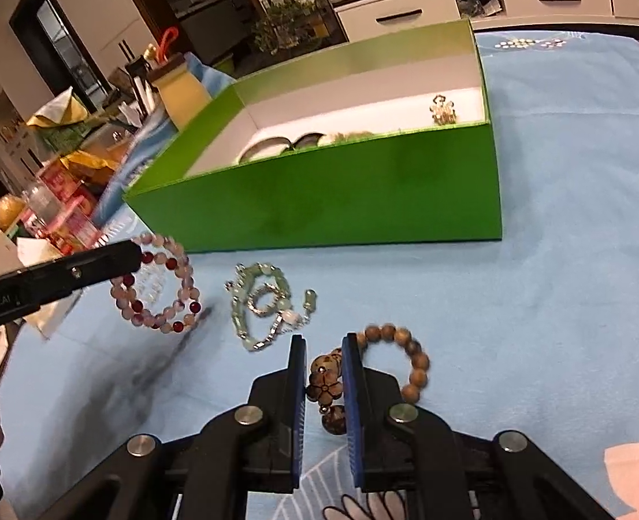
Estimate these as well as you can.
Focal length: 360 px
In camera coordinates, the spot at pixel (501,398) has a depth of 13 cm.
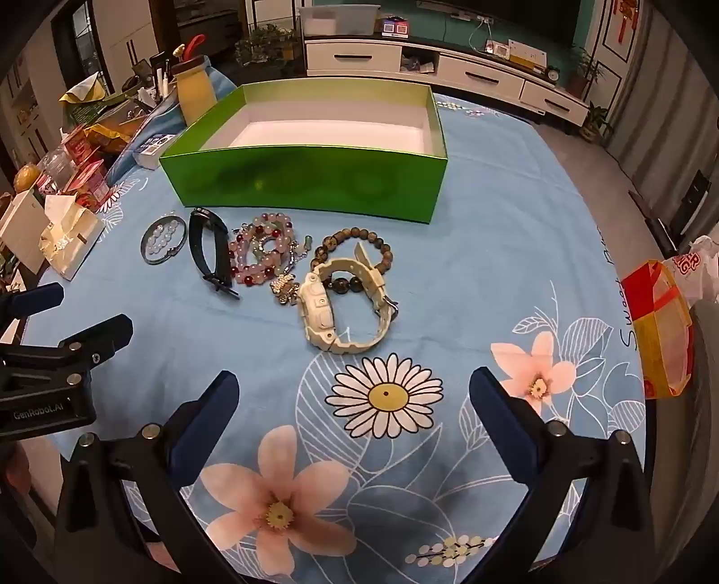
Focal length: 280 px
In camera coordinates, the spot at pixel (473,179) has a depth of 29 cm.
